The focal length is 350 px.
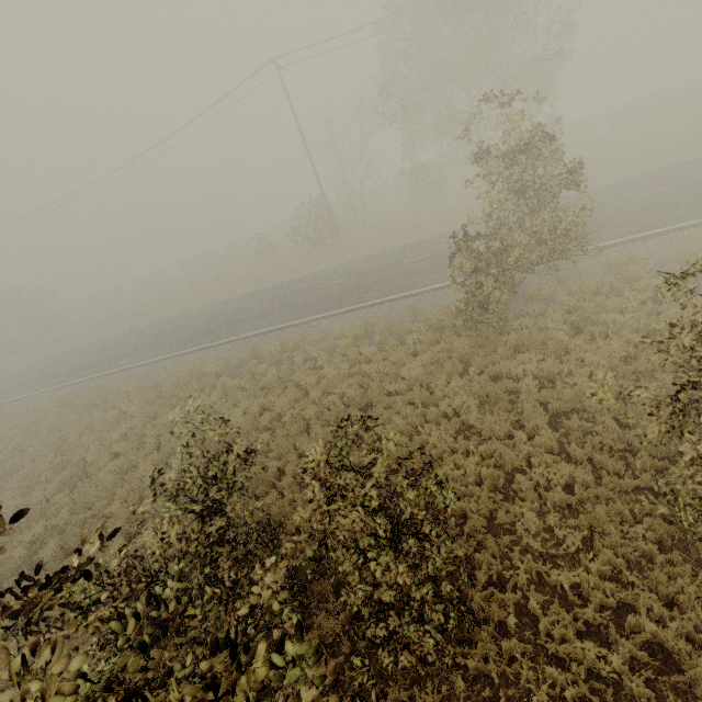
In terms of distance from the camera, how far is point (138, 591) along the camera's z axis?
163 inches

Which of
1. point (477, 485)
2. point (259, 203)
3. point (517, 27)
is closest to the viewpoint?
point (477, 485)

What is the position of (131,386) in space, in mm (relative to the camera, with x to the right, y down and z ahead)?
(-10935, 1773, 17453)

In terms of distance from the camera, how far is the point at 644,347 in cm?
870

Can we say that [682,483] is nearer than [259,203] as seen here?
Yes

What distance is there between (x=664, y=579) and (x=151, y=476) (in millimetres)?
7133

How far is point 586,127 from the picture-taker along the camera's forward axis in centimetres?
2633

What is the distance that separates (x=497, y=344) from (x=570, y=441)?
12.4 feet

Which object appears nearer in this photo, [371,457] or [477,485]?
[371,457]

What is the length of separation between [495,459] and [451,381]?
94.6 inches

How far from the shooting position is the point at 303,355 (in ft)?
47.0

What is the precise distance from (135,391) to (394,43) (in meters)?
26.2

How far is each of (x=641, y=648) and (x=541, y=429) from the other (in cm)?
396

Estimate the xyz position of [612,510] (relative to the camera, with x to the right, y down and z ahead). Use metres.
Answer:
(4.51, 2.75, 6.05)

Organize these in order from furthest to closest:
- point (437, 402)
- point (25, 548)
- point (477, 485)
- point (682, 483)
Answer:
1. point (25, 548)
2. point (437, 402)
3. point (477, 485)
4. point (682, 483)

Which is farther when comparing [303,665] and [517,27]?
[517,27]

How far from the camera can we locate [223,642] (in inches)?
75.2

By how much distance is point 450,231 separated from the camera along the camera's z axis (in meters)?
20.2

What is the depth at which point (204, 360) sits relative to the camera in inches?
712

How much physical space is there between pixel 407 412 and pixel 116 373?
1948 cm

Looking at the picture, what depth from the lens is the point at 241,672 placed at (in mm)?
1952

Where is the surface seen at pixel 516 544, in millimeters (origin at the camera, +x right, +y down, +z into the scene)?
(2984, 3499, 6344)

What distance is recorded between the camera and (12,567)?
9.97 m
